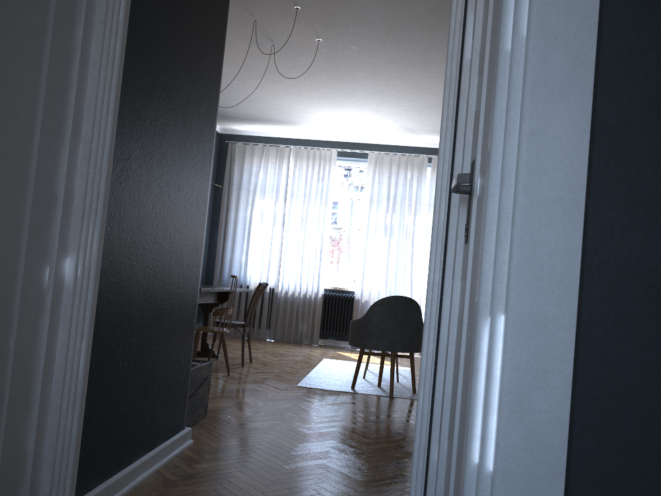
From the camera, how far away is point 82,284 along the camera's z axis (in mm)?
1709

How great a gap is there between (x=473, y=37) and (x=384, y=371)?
16.0 ft

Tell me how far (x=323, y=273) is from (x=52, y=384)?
6.60 meters

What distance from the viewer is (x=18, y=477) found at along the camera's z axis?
1.57 metres

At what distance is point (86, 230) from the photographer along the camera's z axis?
67.4 inches

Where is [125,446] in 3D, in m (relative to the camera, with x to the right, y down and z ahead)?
(-0.77, 0.74, 2.18)

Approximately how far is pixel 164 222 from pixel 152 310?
356mm

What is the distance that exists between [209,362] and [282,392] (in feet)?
3.76

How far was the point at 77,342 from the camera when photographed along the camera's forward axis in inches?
66.9

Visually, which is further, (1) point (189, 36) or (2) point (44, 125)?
(1) point (189, 36)

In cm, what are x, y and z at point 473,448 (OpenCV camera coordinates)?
(16, 23, 67)

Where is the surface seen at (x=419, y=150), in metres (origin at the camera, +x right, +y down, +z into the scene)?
(1.28, -1.40, 8.41)

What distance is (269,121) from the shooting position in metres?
8.05

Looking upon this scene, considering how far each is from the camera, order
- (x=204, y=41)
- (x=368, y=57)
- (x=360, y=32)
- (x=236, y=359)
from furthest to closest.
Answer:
(x=236, y=359)
(x=368, y=57)
(x=360, y=32)
(x=204, y=41)

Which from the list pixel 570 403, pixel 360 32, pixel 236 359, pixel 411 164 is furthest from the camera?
pixel 411 164

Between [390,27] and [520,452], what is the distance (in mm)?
4696

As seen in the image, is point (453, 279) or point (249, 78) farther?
point (249, 78)

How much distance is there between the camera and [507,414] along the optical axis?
0.64 meters

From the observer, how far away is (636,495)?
646 mm

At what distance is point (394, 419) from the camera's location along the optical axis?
12.5 ft

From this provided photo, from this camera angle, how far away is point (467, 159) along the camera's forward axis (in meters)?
1.55

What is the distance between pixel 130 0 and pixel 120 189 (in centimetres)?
59

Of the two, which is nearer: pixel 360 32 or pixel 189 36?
pixel 189 36
